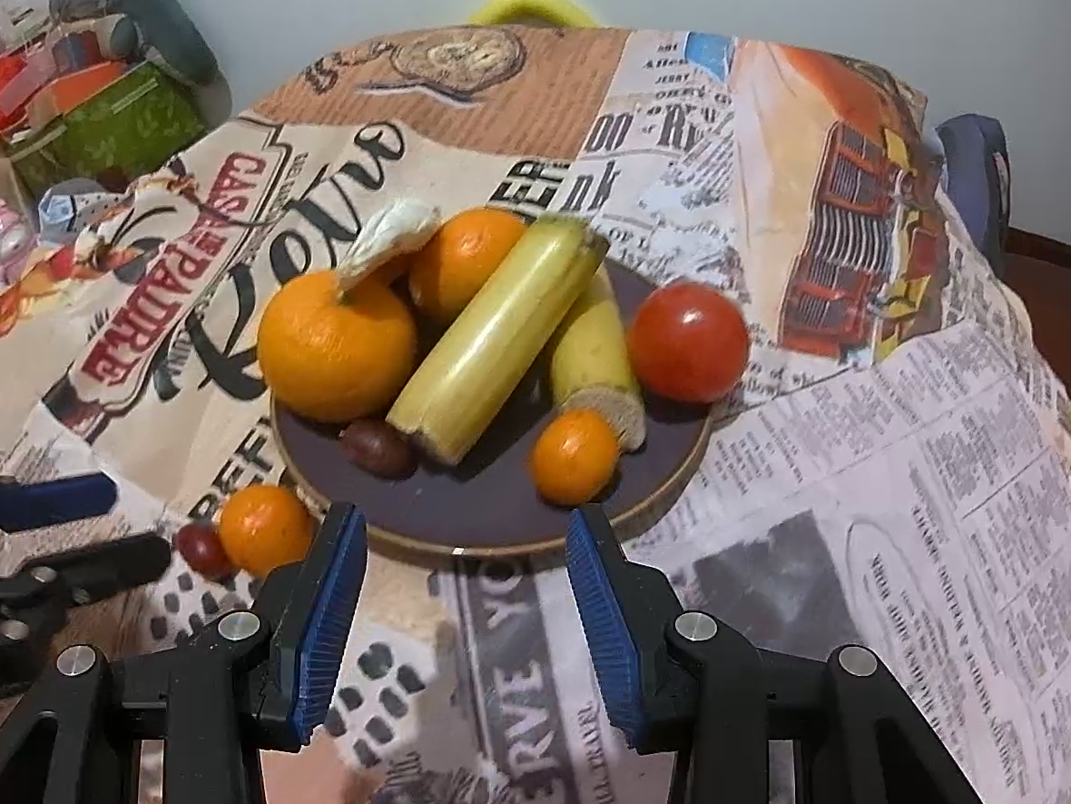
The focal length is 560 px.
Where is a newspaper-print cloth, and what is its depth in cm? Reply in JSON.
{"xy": [889, 489], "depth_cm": 17.8}
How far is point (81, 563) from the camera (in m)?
0.137
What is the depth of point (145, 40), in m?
1.140
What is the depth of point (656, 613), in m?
0.082
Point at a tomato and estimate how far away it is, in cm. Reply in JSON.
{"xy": [687, 337], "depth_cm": 19.6}
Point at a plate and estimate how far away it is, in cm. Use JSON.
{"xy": [476, 510], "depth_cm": 20.4}
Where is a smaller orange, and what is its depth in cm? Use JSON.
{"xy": [576, 452], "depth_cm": 18.6}
